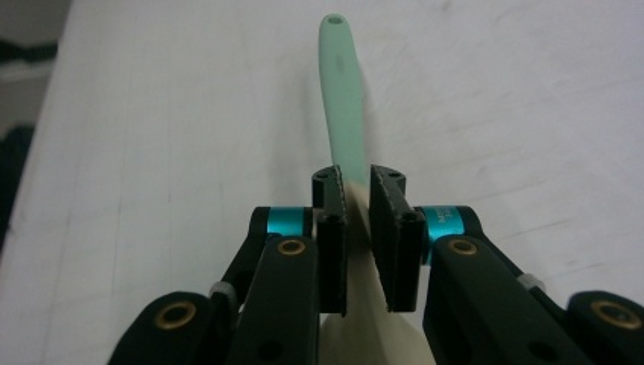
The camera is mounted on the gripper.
Prompt: How far into the scene is the spatula at pixel (345, 99), counting from the camera?
Response: About 15.6 cm.

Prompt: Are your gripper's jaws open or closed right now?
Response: Slightly open

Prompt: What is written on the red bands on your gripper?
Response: The bands are blue, not red.

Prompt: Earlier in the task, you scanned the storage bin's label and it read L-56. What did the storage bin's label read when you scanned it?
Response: L-56

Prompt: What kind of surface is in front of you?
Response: It is a flat, whitish surface with faint lines and marks.

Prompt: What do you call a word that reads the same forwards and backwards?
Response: A palindrome

